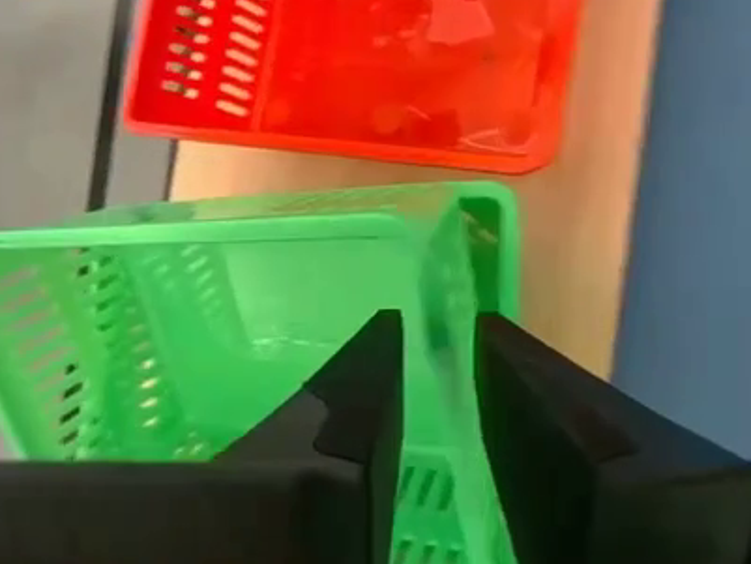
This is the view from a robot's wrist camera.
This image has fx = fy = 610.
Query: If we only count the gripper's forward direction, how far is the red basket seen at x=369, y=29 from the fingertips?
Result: 175 mm
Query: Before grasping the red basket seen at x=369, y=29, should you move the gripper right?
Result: No
